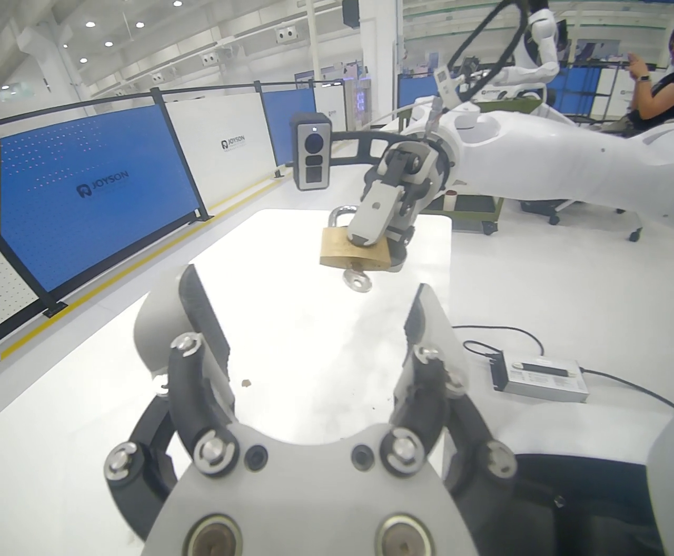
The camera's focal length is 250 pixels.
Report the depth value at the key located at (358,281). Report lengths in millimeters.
167mm
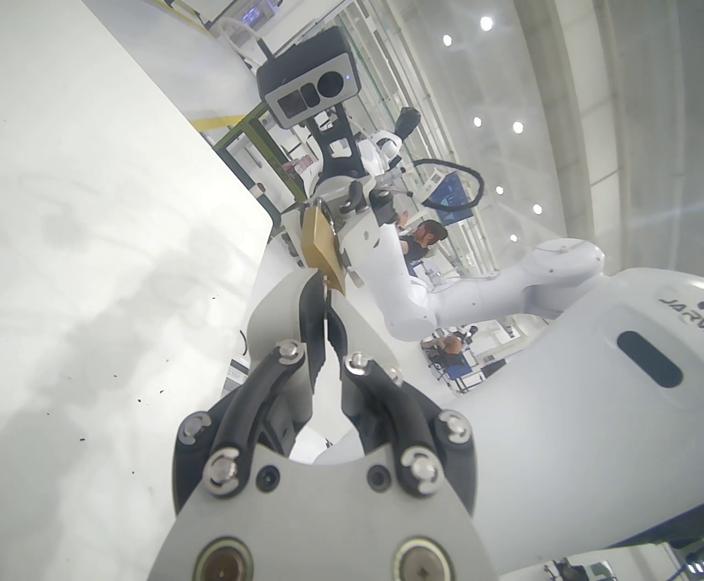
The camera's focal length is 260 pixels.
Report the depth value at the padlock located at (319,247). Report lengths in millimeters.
127mm
